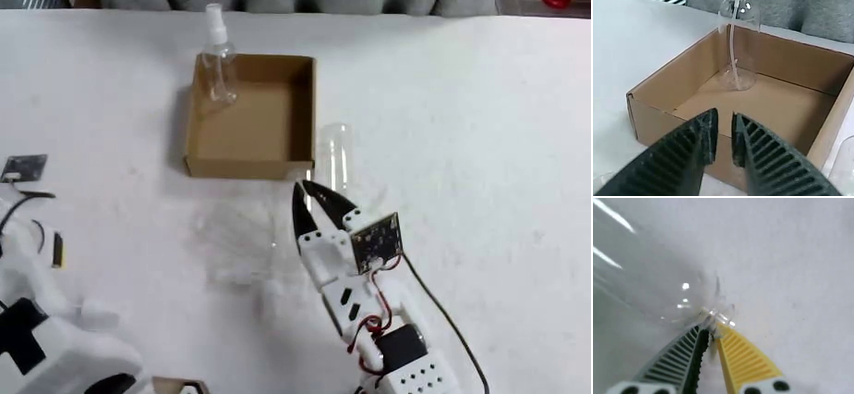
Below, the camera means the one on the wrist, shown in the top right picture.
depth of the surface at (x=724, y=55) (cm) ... 38.2
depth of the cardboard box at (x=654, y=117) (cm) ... 27.1
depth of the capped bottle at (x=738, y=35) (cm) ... 34.1
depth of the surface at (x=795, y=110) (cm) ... 34.6
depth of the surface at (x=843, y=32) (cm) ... 45.4
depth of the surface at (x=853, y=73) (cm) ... 30.4
